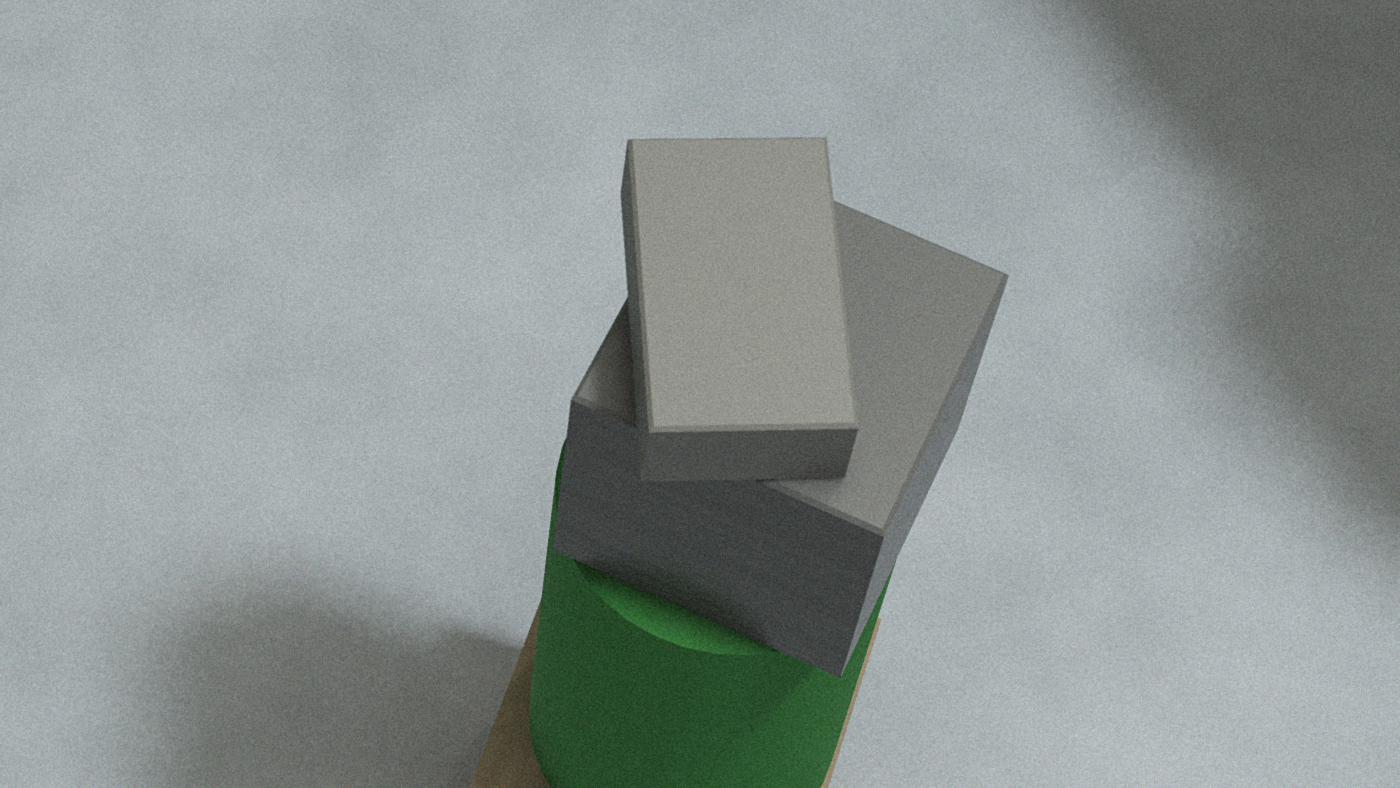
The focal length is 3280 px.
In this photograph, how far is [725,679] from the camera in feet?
1.398

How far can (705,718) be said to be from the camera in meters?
0.437

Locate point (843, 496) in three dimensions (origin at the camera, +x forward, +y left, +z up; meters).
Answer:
(0.386, -0.017, -0.012)

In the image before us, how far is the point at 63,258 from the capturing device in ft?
1.905

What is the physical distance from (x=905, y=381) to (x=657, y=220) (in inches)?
1.42

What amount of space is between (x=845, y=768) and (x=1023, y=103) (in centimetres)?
14.2

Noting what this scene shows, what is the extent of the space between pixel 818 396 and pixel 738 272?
0.019 metres

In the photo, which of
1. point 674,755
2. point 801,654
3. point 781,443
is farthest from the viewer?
point 674,755

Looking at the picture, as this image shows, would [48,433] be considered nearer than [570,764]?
No

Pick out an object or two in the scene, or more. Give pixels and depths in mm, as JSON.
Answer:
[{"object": "block", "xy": [736, 310], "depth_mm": 382}]

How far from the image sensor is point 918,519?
22.47 inches

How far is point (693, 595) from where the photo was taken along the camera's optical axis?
16.43 inches

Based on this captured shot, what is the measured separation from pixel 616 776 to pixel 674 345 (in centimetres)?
10.2

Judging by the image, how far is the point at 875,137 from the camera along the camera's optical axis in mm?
610

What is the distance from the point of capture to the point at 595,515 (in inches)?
16.18

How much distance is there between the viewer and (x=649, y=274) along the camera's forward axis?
1.258 feet

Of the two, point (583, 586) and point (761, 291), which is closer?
point (761, 291)

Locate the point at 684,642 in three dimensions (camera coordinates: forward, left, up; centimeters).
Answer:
(42.0, 0.2, -3.2)
